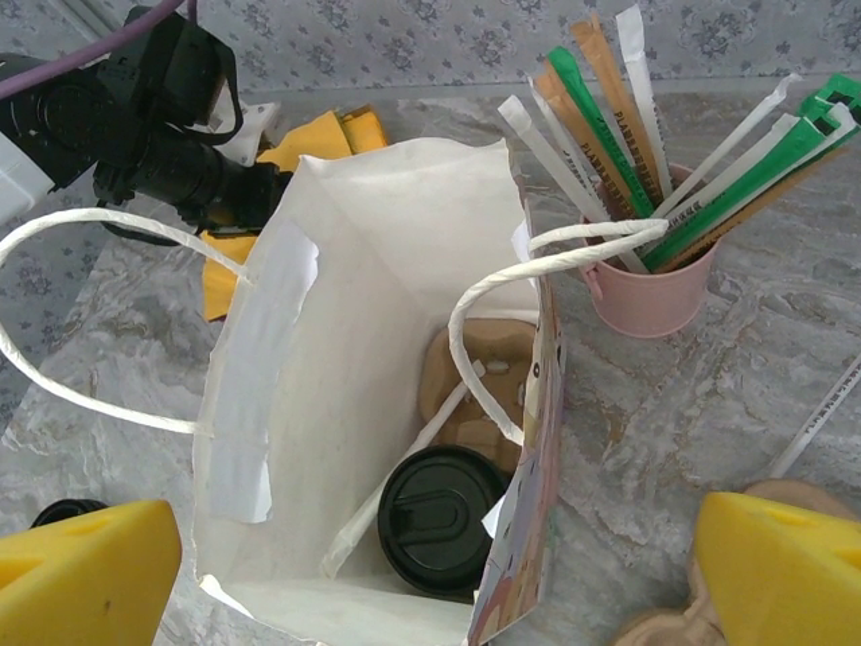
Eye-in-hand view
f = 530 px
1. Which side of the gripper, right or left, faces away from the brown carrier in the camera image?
left
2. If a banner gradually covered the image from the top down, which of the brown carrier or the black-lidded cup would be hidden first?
the brown carrier
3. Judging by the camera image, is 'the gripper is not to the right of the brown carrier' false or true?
true
